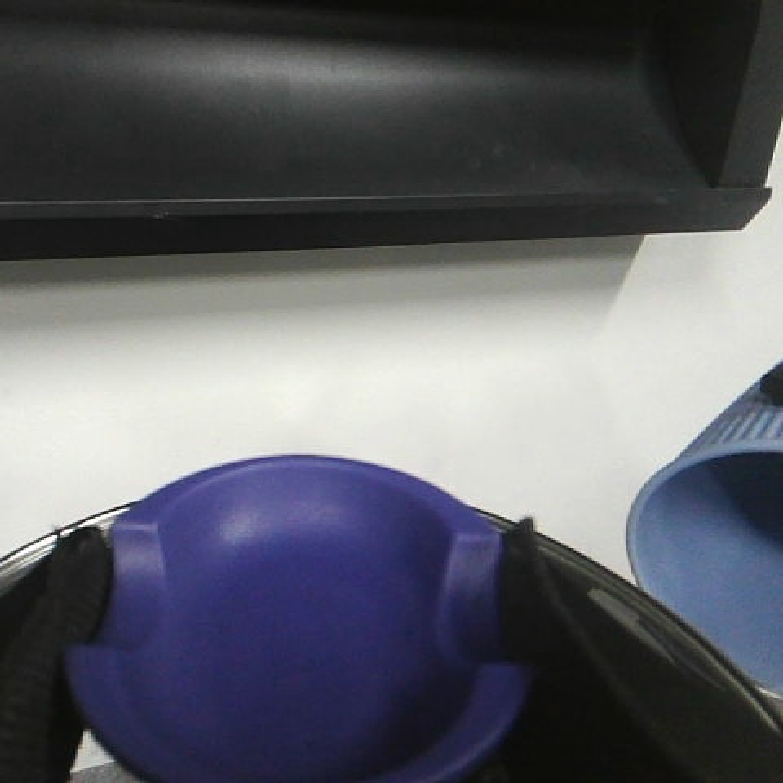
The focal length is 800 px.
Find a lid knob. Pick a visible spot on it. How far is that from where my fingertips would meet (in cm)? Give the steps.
Where the fingertips would meet: at (298, 587), depth: about 11.6 cm
Lid knob: at (296, 620), depth: about 11.4 cm
Forward = object depth - fingertip depth = 11.4 - 11.6 = -0.2 cm
Right of the fingertips: about 0.0 cm
Down from the fingertips: about 0.4 cm
Total distance = sqrt(forward^2 + right^2 + down^2) = sqrt((-0.2)^2 + 0.0^2 + 0.4^2) = 0.4 cm
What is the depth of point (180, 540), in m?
0.117
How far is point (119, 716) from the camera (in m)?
0.087
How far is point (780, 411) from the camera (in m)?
0.220
